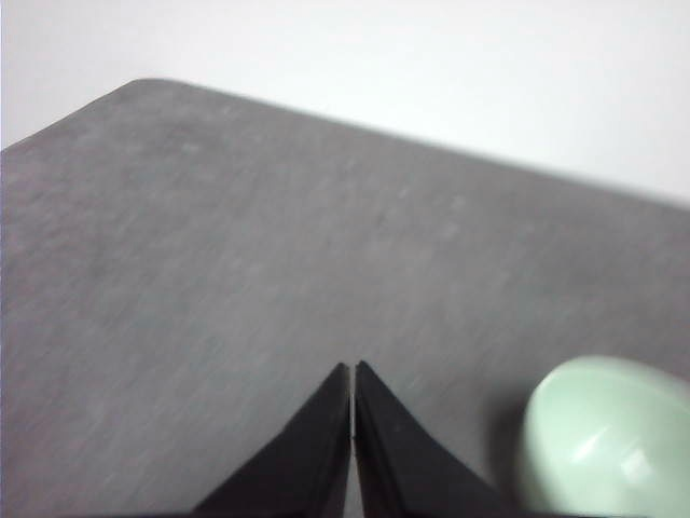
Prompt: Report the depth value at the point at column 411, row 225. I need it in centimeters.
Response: 49.9 cm

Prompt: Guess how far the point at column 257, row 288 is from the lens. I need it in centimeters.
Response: 35.5 cm

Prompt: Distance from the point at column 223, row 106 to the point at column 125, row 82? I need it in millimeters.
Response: 164 mm

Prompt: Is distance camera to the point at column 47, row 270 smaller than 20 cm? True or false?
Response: false

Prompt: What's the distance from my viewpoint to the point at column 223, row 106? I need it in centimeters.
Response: 65.7 cm

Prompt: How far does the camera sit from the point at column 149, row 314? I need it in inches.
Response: 12.2 in

